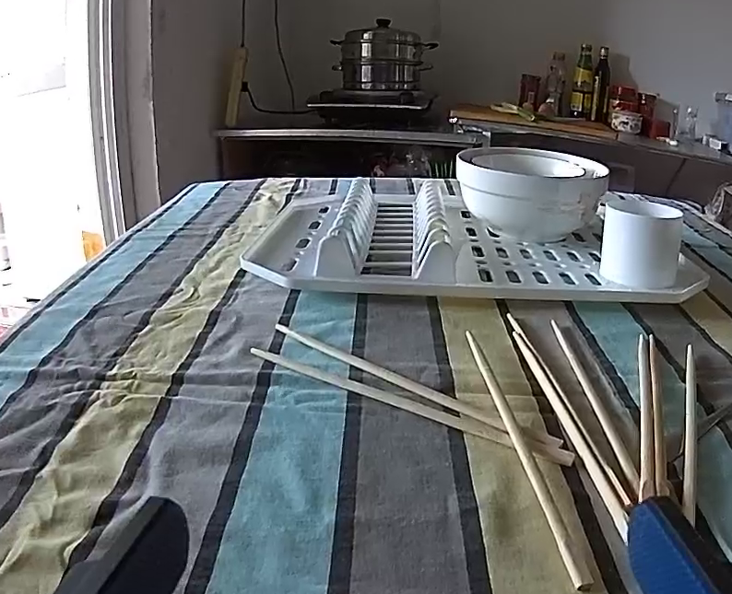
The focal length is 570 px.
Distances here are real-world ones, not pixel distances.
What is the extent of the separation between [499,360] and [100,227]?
50.91 inches

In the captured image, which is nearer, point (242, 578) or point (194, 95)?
point (242, 578)

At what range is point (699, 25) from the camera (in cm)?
148.1

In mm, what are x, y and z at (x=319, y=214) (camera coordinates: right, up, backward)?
(-51, 90, -614)

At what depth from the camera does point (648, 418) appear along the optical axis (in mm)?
264

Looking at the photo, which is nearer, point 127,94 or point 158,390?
point 158,390

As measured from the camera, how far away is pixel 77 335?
0.36 m

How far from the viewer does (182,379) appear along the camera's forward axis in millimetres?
312

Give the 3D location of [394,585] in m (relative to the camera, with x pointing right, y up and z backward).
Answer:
(0.009, -0.102, -0.183)

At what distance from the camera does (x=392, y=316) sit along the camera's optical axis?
1.279 feet

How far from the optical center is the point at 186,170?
1420mm

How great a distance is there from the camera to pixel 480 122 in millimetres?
1368

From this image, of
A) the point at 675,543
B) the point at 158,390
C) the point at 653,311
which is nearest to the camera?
the point at 675,543

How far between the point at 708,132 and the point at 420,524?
1.88 m

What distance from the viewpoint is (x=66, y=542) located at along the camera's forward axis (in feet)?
0.63

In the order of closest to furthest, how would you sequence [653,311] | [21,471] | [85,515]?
[85,515] → [21,471] → [653,311]

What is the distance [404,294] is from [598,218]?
0.33 metres

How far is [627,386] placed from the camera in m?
0.30

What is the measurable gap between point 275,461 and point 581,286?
0.932ft

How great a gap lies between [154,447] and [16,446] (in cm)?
8.1

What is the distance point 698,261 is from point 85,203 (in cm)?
137.3

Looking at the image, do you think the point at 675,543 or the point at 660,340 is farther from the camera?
the point at 660,340

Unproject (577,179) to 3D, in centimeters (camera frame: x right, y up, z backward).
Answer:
(18.8, 10.9, -47.8)
